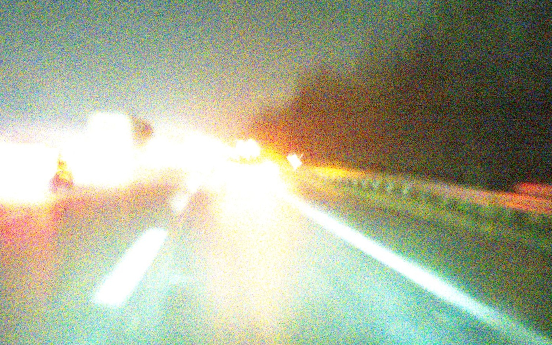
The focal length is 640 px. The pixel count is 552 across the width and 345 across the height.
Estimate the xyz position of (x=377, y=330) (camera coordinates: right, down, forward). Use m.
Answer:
(0.92, 1.36, 5.87)

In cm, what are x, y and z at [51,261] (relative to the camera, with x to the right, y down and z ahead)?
(-317, 120, 891)

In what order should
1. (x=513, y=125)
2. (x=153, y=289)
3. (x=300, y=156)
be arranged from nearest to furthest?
(x=153, y=289) → (x=513, y=125) → (x=300, y=156)

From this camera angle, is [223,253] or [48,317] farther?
[223,253]

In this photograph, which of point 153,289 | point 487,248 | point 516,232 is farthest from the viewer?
point 516,232

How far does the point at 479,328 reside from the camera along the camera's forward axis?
601cm

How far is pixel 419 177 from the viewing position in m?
32.9

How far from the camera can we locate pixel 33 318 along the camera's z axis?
5930 mm

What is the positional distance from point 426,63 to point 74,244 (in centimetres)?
2258

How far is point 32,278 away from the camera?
772 centimetres

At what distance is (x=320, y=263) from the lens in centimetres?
907

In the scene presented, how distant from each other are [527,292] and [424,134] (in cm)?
2440

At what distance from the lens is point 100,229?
12848mm

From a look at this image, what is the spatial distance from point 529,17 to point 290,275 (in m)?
15.4

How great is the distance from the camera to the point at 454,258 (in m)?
9.88

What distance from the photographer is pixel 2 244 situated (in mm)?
10534

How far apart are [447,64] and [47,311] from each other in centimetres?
2230

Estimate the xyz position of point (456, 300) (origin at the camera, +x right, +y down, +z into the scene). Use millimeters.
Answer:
(1954, 1325, 7106)

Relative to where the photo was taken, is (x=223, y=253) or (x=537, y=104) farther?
(x=537, y=104)

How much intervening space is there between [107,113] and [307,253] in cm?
3345

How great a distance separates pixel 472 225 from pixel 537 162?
18.2 feet

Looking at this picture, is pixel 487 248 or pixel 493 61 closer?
pixel 487 248

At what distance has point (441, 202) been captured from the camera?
1896 cm
